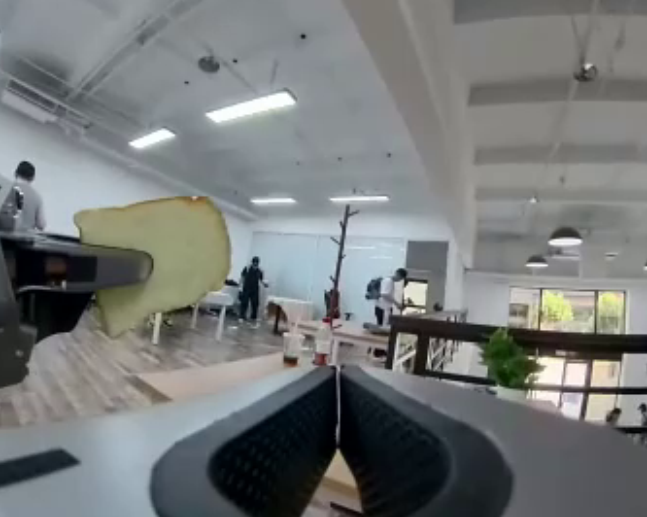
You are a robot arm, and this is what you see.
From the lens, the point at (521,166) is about 4.39 m away.
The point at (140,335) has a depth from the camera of 3.84 m.
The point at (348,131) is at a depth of 4.64 m.
